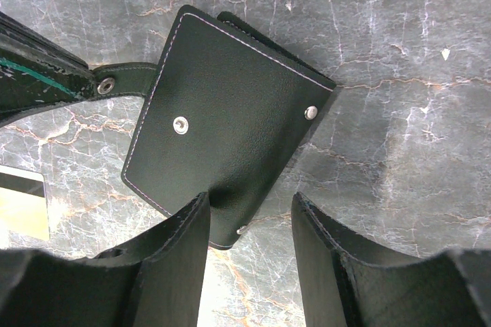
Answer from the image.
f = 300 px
| the gold credit card distance from fingertips (mm) | 207 |
| lateral move to align with the card holder @ column 237, row 95 (mm) | 6 left |
| the card holder @ column 237, row 95 distance from lens (mm) | 137 |
